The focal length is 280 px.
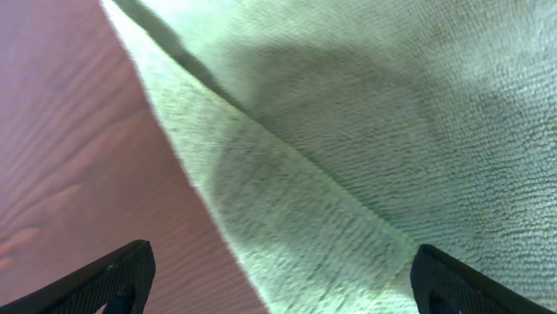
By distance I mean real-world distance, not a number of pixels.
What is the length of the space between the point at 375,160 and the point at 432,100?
30mm

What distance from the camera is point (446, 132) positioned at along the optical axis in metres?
0.101

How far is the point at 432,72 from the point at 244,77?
0.080 metres

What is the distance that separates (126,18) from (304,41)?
112 mm

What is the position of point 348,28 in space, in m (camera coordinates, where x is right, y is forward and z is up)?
(0.027, 0.114, 0.052)

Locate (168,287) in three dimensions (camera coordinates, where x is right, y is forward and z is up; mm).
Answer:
(-67, 167, -77)

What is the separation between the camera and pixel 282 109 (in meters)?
0.129

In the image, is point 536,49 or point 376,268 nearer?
point 536,49

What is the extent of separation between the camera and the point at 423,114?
0.340 feet

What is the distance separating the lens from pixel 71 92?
7.88 inches

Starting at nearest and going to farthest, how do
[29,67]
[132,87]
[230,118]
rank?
[230,118] → [132,87] → [29,67]

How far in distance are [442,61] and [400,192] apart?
50mm

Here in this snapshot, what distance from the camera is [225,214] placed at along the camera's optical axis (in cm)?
14.4

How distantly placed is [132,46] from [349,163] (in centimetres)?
14.1

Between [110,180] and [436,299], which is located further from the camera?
[110,180]

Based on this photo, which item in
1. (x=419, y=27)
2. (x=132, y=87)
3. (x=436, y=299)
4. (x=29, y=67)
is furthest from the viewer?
(x=29, y=67)

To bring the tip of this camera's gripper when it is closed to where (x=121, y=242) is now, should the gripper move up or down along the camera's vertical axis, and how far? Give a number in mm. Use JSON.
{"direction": "down", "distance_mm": 22}

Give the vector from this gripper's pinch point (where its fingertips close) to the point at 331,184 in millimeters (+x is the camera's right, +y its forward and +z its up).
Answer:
(22, 24, 22)

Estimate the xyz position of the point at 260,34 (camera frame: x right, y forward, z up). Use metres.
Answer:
(-0.009, 0.130, 0.057)

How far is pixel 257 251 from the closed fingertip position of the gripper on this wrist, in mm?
45

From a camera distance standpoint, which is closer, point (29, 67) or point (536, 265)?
point (536, 265)

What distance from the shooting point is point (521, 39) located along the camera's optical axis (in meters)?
0.090

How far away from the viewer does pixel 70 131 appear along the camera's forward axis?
20.4 cm

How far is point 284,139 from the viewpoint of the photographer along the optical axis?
0.129m

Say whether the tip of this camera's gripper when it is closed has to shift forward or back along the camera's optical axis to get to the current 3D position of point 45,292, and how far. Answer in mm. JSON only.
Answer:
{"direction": "back", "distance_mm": 35}

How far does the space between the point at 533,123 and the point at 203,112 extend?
0.134 meters

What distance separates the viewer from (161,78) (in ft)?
0.509
